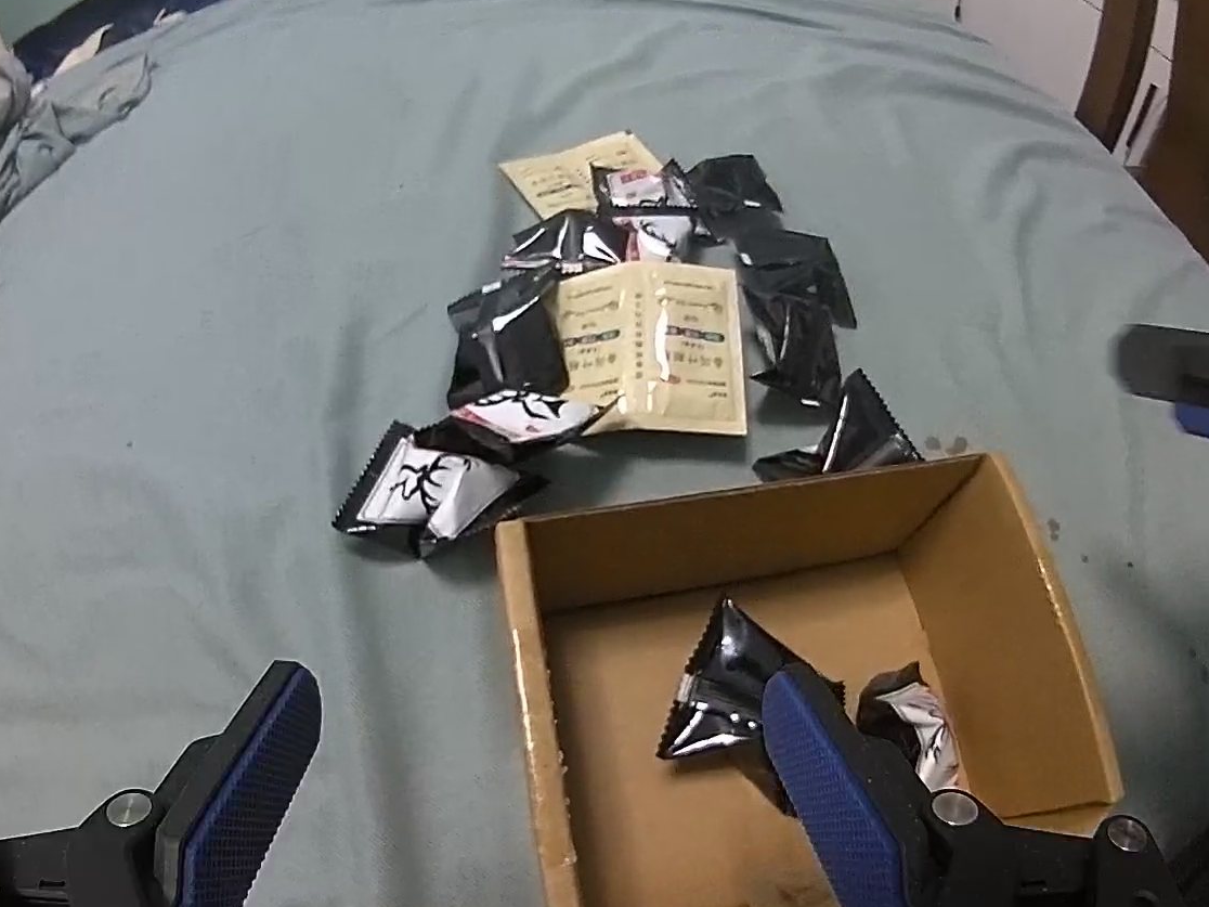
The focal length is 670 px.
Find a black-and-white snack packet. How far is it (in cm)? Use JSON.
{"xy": [416, 500], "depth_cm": 24.5}
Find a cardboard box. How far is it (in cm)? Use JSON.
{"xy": [927, 564], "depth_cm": 23.4}
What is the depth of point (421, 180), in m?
0.386
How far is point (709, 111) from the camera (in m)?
0.426
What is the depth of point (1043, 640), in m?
0.172
